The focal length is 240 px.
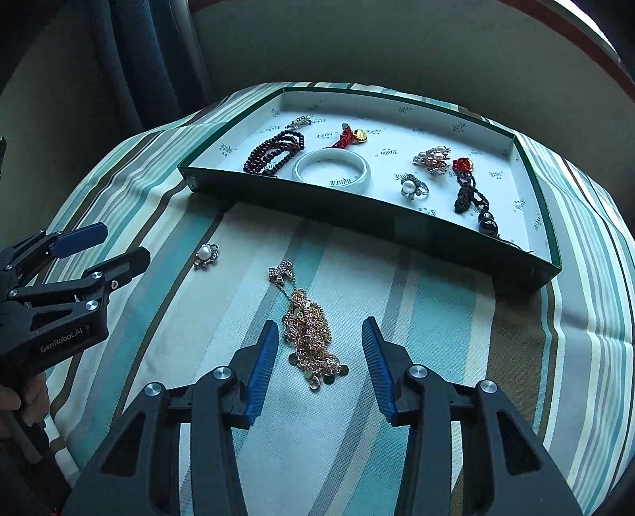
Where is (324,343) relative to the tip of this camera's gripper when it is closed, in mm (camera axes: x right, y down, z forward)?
(2, 7, 4)

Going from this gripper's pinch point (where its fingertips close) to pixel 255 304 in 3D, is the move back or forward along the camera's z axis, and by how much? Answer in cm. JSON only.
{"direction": "forward", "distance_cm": 2.4}

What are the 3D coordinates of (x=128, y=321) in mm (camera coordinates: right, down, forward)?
(-157, 45, 150)

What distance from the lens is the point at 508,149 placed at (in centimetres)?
21.6

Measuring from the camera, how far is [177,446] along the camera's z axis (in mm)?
56

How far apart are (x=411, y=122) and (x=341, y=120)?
0.305ft

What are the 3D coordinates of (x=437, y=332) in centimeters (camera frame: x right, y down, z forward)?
(7.3, 4.1, 13.3)

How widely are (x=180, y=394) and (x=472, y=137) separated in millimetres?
369

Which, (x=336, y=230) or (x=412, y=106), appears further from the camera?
(x=412, y=106)

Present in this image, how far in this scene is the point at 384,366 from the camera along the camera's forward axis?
0.082 m

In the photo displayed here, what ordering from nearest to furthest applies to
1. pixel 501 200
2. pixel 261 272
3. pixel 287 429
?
pixel 287 429
pixel 261 272
pixel 501 200

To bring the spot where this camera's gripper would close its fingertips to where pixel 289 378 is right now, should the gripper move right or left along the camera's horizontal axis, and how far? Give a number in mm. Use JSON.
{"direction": "left", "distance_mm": 18}

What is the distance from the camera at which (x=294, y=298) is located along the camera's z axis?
14.8 centimetres

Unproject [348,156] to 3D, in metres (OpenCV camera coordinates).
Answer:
(0.028, -0.106, 0.217)

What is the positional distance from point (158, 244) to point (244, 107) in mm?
351

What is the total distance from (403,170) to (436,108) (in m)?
0.129

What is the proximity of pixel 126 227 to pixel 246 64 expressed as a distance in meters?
0.778

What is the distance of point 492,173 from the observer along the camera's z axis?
0.686 feet

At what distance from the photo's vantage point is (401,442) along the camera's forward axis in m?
0.102

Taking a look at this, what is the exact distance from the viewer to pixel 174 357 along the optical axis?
13.5 centimetres

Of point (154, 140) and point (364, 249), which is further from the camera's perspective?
point (154, 140)

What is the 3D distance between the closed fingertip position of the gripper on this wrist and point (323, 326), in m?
0.010

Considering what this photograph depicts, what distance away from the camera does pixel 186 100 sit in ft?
2.092

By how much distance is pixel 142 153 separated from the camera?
0.315 m

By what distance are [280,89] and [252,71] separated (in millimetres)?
577

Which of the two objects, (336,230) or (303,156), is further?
(303,156)

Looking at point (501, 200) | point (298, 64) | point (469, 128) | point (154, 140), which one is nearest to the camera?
point (501, 200)
